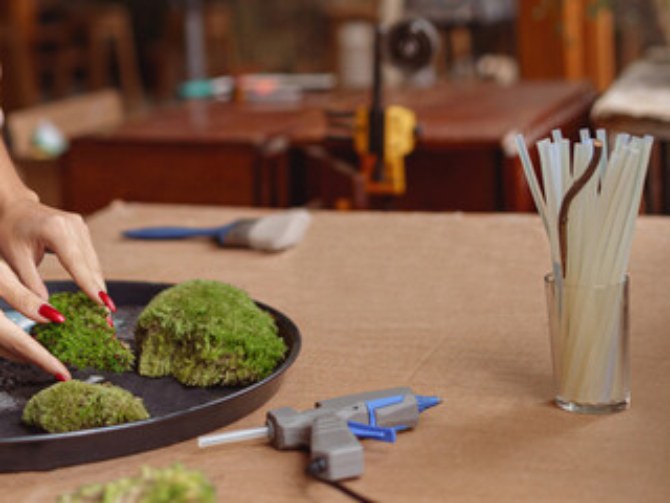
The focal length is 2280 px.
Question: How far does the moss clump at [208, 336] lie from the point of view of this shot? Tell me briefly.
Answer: Around 2.01 m.

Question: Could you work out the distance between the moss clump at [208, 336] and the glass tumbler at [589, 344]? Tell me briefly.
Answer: roughly 0.33 m

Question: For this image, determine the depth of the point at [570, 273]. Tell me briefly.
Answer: 1.94 m.

